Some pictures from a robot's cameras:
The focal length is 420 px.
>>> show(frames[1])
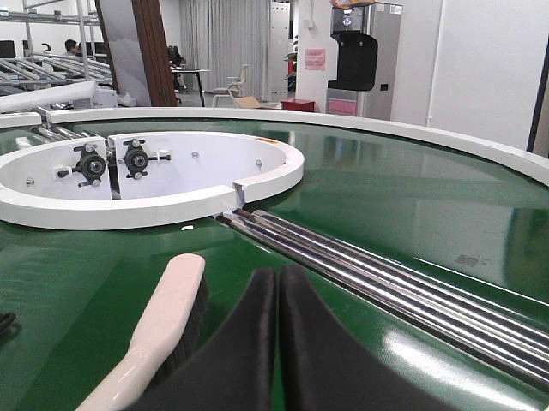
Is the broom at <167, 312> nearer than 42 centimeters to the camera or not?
Yes.

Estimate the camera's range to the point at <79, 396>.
Depth: 32.4 centimeters.

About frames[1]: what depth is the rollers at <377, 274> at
I'd say 51.0 centimeters.

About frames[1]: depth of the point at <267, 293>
I'd estimate 9.9 centimeters.

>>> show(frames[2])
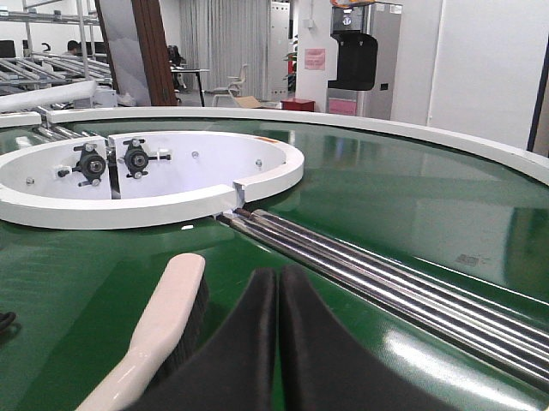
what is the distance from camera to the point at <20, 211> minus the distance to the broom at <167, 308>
The point at <20, 211> sits 28.9 centimeters further back.

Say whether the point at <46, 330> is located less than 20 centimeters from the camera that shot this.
No.

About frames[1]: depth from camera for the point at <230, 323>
Roughly 8.7 centimeters.

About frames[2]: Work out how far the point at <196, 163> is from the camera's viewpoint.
The camera is 120.9 centimeters from the point at <196, 163>.

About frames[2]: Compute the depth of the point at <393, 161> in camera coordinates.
106.1 centimeters, roughly.

